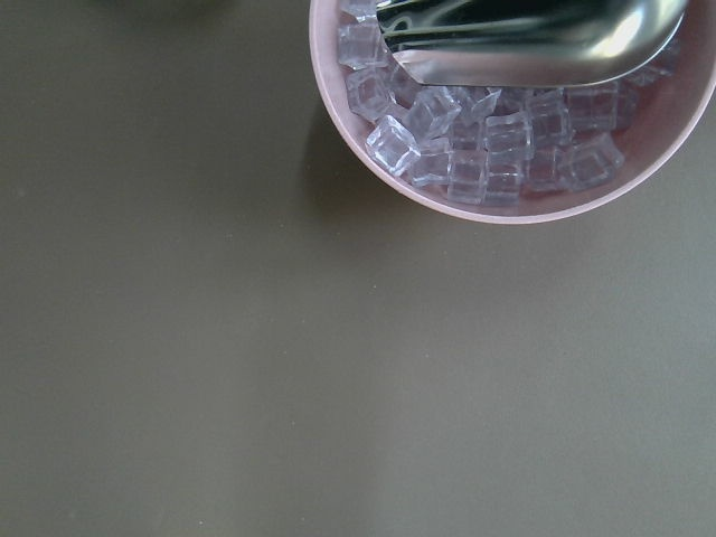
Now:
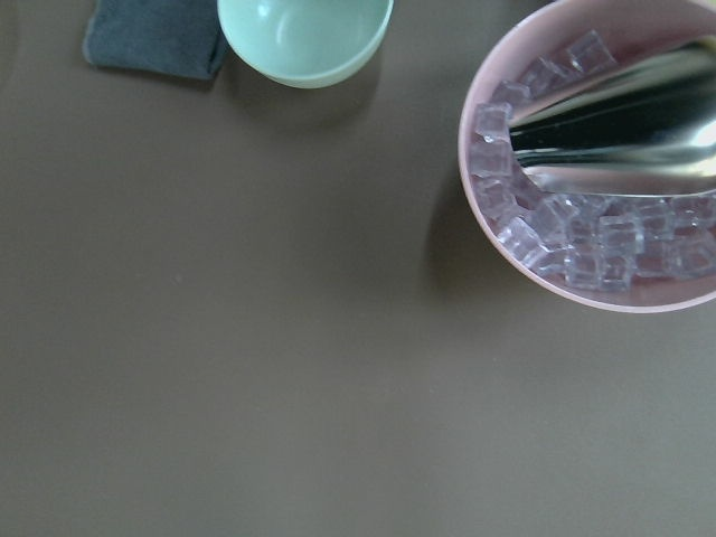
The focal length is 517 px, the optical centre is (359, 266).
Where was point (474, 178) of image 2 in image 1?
[345, 70]
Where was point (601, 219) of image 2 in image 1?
[487, 120]
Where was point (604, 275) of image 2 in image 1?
[490, 187]
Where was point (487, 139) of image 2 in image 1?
[359, 19]
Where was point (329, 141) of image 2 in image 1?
[195, 32]
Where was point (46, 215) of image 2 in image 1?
out of view
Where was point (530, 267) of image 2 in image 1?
[401, 178]
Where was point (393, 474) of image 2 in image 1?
[261, 414]
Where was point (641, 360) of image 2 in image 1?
[537, 289]
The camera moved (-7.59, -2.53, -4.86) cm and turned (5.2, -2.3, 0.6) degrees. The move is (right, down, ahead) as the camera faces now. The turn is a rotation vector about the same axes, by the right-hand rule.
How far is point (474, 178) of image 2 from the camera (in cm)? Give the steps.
Match in image 1: (345, 70)
Lens distortion: small
Corrected for the turn = (345, 70) rotated by (-5.2, 2.3, -0.6) degrees = (364, 122)
Parallax in x = 364 - 474 = -110 px
Pixels from centre = 364 - 359 = 5 px
Depth = (focal length * move right - pixels from centre * move ahead) / parallax = (517 * (-7.59) - 5 * (-4.86)) / (-110) = (-3924.03 - (-24.3)) / (-110) = -3899.73 / (-110) = 35.5 cm
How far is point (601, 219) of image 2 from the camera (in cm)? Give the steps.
Match in image 1: (487, 120)
Lens distortion: small
Corrected for the turn = (487, 120) rotated by (-5.2, 2.3, -0.6) degrees = (505, 167)
Parallax in x = 505 - 601 = -96 px
Pixels from centre = 505 - 359 = 146 px
Depth = (focal length * move right - pixels from centre * move ahead) / parallax = (517 * (-7.59) - 146 * (-4.86)) / (-96) = (-3924.03 - (-709.56)) / (-96) = -3214.47 / (-96) = 33.5 cm
